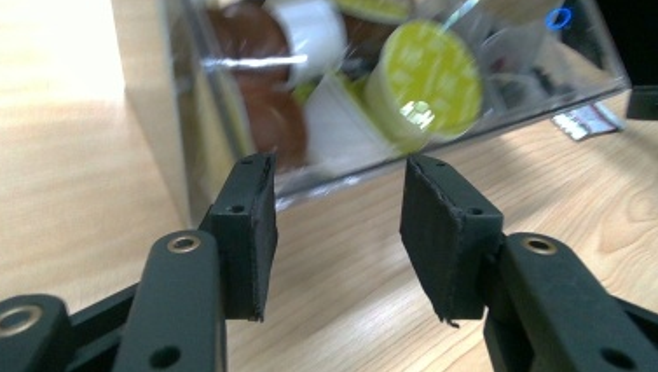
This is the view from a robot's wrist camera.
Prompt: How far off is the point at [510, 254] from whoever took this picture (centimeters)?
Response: 7 centimeters

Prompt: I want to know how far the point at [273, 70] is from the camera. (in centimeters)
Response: 16 centimeters

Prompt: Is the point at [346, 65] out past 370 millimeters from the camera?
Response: no

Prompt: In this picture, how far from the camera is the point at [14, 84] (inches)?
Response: 9 inches

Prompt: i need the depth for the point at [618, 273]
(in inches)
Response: 10 inches

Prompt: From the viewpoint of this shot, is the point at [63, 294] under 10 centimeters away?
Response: no

